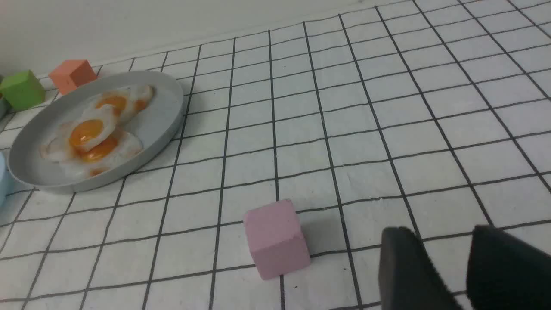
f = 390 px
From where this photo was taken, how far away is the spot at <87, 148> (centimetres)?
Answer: Estimated at 38.7 cm.
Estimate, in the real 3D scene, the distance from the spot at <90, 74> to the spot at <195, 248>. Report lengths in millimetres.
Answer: The distance is about 327 mm.
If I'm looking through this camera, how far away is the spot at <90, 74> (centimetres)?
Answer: Its depth is about 50.1 cm.
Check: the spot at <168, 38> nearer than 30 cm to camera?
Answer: no
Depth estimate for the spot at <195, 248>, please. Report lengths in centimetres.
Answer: The spot at <195, 248> sits about 29.3 cm away.
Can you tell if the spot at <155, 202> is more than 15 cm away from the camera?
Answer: yes
